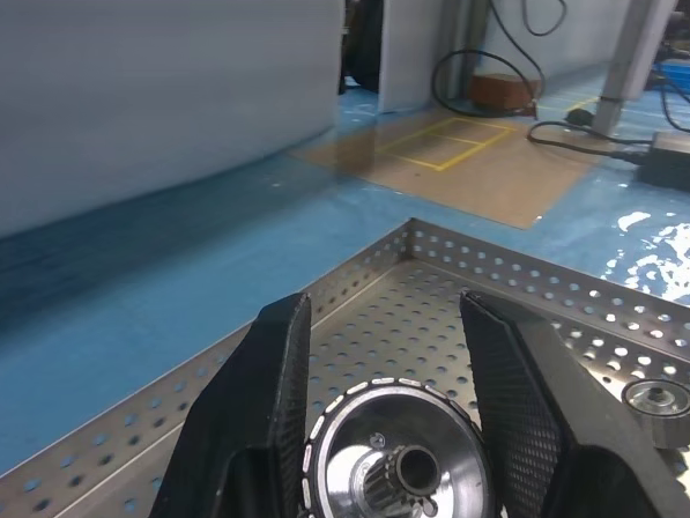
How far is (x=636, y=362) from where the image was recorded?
0.304 metres

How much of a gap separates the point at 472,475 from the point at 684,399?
9.25 inches

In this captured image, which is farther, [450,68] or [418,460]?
[450,68]

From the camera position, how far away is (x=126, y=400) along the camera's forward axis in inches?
8.90

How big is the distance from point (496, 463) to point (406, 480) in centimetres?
1.8

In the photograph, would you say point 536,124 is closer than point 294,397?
No

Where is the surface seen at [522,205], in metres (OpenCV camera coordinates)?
(0.206, -0.062, 0.530)

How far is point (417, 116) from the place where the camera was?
34.71 inches

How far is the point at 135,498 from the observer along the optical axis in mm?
218

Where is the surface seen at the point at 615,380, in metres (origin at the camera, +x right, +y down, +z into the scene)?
(0.174, 0.079, 0.291)

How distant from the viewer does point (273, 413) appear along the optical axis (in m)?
0.064

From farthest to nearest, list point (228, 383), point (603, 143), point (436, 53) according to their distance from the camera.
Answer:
1. point (436, 53)
2. point (603, 143)
3. point (228, 383)

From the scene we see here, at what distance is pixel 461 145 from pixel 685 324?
47.3 cm

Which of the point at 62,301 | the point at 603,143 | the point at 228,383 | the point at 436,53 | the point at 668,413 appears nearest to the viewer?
the point at 228,383

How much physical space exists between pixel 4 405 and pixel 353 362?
209 mm

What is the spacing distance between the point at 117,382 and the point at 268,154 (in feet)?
1.463

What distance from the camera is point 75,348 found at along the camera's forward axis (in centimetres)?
29.8

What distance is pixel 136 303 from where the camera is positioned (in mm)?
345

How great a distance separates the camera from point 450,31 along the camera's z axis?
905mm

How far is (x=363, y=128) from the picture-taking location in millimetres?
789

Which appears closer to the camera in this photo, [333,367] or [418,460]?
[418,460]

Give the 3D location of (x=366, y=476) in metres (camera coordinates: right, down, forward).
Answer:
(0.004, 0.040, 0.083)
